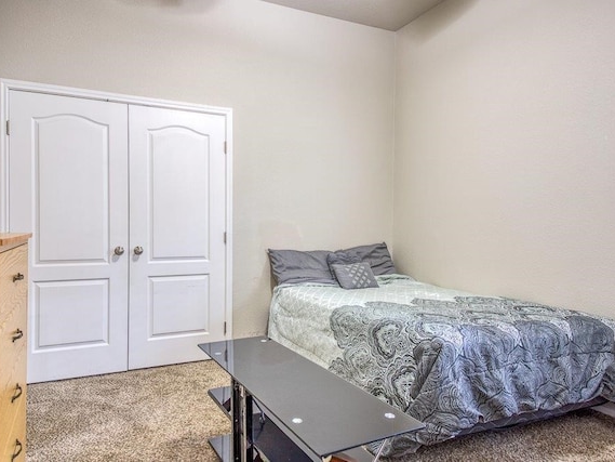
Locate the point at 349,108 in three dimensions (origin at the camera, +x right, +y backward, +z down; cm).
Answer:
(41, -421, -119)

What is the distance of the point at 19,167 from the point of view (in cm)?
302

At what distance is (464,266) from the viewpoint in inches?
141

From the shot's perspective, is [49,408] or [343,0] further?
[343,0]

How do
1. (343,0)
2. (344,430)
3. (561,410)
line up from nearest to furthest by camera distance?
(344,430) < (561,410) < (343,0)

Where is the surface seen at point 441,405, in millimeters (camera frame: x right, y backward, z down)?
(595, -1915, 772)

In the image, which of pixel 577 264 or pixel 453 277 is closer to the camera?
pixel 577 264

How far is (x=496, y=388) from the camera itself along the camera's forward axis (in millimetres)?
2040

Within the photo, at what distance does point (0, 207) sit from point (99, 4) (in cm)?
163

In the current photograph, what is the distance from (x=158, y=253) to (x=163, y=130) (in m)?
0.97

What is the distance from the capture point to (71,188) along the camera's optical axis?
10.3 ft

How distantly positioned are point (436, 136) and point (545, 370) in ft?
7.46

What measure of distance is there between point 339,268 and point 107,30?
8.45ft

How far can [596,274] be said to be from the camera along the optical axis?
2.62 metres

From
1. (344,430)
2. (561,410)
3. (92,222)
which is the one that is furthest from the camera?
(92,222)

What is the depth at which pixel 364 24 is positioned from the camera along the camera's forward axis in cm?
424

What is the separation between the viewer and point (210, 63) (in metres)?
3.61

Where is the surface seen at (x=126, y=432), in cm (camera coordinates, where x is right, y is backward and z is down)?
(-94, -229, 105)

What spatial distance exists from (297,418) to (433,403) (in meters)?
0.83

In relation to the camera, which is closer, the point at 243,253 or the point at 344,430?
the point at 344,430

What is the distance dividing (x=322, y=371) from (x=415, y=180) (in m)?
2.71

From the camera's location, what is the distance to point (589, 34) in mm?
2664

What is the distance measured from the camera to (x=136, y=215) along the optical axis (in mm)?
3355
